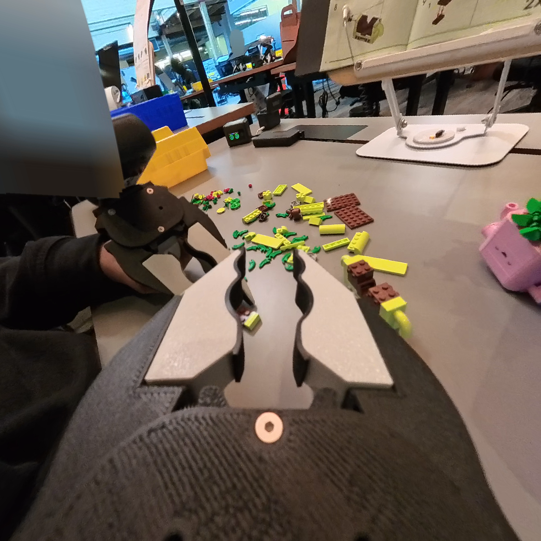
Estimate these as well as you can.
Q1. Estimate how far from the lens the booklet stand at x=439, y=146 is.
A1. Approximately 38.4 cm.

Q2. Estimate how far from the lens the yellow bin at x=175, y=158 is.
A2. Approximately 55.7 cm.

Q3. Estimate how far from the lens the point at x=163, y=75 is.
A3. Approximately 366.5 cm.

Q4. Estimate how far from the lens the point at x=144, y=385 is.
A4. Approximately 6.2 cm.

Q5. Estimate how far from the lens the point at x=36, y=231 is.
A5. Approximately 85.5 cm.

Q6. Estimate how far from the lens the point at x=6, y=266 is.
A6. Approximately 27.6 cm.

